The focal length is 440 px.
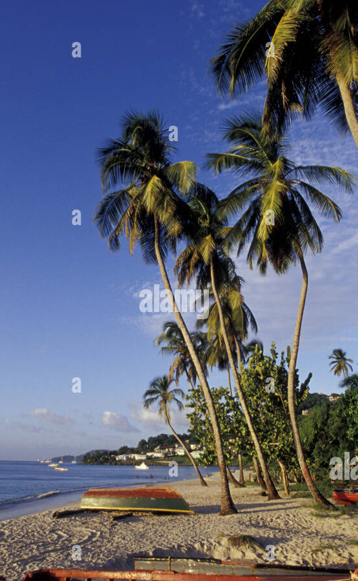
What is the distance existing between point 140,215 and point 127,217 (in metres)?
0.57

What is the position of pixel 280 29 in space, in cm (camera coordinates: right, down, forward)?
(219, -560, 1004)

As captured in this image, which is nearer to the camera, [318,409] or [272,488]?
[272,488]

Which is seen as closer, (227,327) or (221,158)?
(221,158)

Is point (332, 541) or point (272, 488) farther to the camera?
point (272, 488)

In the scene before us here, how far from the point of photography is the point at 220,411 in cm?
2430

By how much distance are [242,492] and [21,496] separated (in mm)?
20564

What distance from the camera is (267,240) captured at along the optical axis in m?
16.6

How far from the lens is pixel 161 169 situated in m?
17.8

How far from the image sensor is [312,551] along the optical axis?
10.4 m

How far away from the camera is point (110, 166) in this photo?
17535 millimetres

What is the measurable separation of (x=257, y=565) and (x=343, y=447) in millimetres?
24490

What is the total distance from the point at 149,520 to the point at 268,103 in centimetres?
1435

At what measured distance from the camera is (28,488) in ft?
155

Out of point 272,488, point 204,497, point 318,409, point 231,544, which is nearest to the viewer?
point 231,544

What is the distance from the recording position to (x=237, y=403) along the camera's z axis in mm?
23955

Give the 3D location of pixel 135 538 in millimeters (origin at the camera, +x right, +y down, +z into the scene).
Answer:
(-1321, 7603, 12684)

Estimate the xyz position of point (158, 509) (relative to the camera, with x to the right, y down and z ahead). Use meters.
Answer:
(-0.79, 8.45, 16.12)

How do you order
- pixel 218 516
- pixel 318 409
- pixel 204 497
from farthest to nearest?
pixel 318 409, pixel 204 497, pixel 218 516

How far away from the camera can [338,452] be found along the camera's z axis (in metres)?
28.9

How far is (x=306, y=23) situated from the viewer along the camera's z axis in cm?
1113

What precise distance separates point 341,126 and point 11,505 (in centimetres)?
3053

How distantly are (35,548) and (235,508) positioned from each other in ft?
27.5
